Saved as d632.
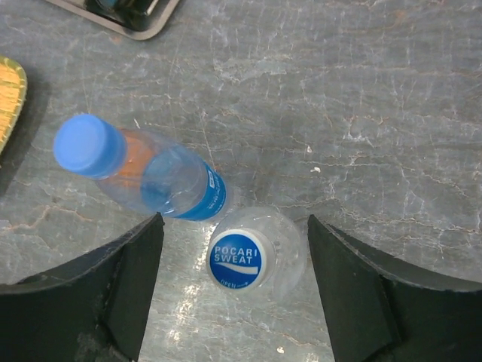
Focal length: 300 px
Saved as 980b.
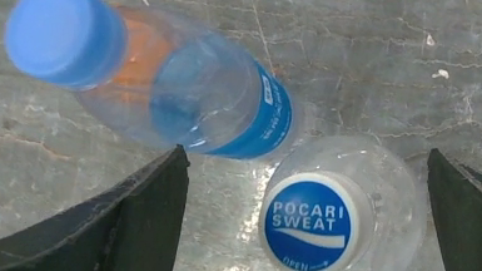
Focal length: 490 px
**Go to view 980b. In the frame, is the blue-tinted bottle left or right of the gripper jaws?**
left

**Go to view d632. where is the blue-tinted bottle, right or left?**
left

